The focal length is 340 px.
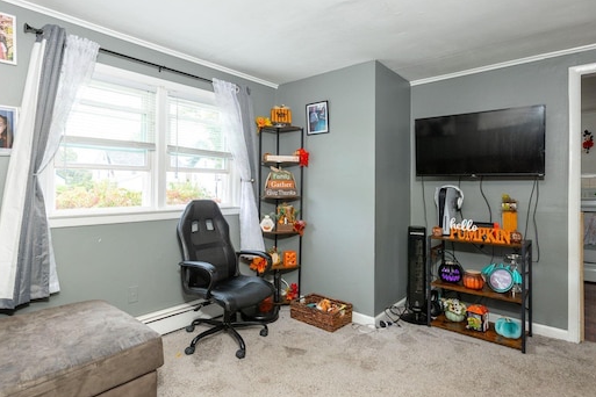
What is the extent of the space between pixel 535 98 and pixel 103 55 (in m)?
3.58

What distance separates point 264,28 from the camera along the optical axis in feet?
8.03

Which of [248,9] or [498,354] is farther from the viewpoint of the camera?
[498,354]

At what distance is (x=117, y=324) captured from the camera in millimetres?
1778

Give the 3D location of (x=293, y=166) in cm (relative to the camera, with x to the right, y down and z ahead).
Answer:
(-6, -35, 372)

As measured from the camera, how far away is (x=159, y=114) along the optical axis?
2785 mm

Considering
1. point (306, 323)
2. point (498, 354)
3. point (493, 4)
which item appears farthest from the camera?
point (306, 323)

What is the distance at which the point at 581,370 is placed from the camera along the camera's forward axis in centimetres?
246

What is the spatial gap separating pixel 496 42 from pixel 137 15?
2694 mm

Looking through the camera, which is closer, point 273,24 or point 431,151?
point 273,24

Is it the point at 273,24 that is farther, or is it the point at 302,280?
the point at 302,280

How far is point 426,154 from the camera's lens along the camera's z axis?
3.46 meters

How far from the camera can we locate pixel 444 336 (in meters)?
2.98

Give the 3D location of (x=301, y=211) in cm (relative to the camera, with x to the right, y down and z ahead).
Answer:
(3, 14, 365)

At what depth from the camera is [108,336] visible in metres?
1.64

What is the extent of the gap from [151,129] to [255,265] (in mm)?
1565

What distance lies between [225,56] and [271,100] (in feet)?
2.91

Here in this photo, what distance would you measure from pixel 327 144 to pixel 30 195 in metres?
2.46

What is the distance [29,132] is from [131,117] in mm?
767

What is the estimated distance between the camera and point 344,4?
2.14 m

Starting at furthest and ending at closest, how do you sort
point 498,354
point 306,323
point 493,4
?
point 306,323, point 498,354, point 493,4

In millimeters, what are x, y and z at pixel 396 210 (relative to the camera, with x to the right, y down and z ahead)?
(988, 121, 3492)

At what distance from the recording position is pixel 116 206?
2623 mm
